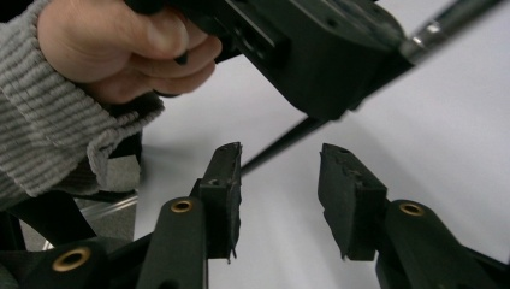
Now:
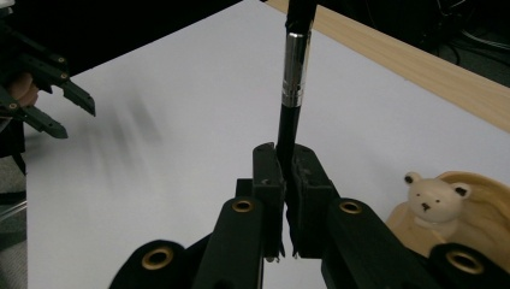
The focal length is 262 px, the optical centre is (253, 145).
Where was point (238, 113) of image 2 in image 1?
[463, 123]
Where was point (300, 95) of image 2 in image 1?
moved
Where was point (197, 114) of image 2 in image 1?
[382, 121]
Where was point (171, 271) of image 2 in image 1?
on the gripper
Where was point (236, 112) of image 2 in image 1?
[457, 121]
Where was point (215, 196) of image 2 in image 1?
hidden
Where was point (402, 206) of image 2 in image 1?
out of view
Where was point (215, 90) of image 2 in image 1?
[403, 90]
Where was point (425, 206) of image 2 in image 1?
out of view
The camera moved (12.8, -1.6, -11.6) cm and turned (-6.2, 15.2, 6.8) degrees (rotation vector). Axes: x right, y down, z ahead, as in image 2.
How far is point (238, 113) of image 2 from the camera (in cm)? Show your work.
Same point in image 1: (463, 123)
Lens distortion: small
With the camera's turn undone = (463, 123) rotated by (6.2, -15.2, -6.8) degrees = (365, 82)
Shift in x = 365 - 238 = 127 px
Pixels from centre = 365 - 253 = 112 px
Depth = (focal length · move right - pixels from centre · move ahead) / shift = (262 · 12.8 - 112 · (-11.6)) / 127 = (3353.6 - (-1299.2)) / 127 = 4652.8 / 127 = 36.6 cm
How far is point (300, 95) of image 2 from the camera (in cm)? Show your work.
Same point in image 1: it moved, so can't triangulate
Depth by eye ≈ 8.0 cm
